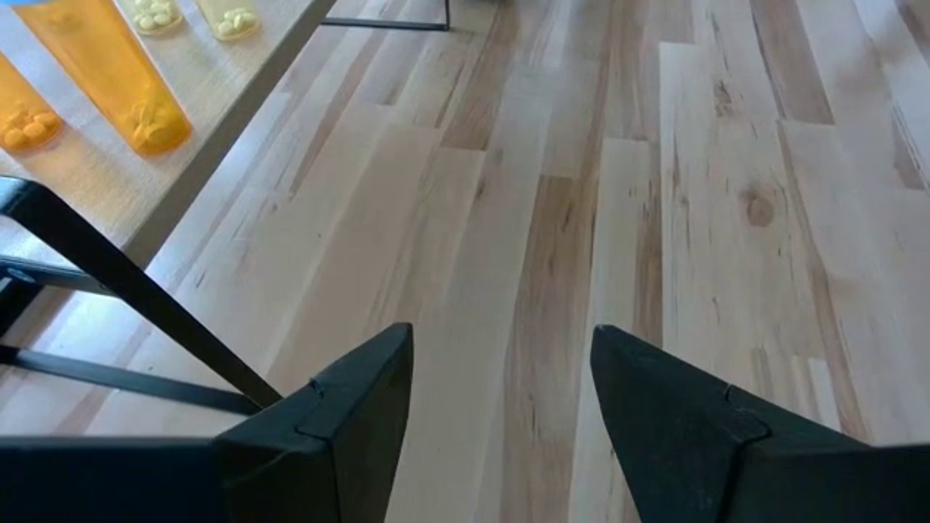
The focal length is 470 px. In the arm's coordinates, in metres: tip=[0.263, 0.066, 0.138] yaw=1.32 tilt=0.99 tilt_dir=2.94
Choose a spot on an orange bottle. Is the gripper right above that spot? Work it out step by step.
Orange bottle: at (79, 26)
Going straight down, the gripper lands at: (510, 489)
Gap right in the image: about -0.127 m
Gap up in the image: about 0.092 m
Image right, in the arm's axes = (cos(yaw), sin(yaw)) = (cos(1.32), sin(1.32)) = (0.248, 0.969)
Image up, in the arm's axes = (-sin(yaw), cos(yaw)) = (-0.969, 0.248)
Move = gap right * image right + gap up * image up = -0.127 * (0.248, 0.969) + 0.092 * (-0.969, 0.248) = (-0.121, -0.100) m
New position = tip + move = (0.263, 0.066) + (-0.121, -0.100) = (0.142, -0.034) m
Length of the move = sqrt((-0.121)^2 + (-0.100)^2) = 0.157 m
Lined up (within 0.02 m)? 0.157 >= 0.02, so no
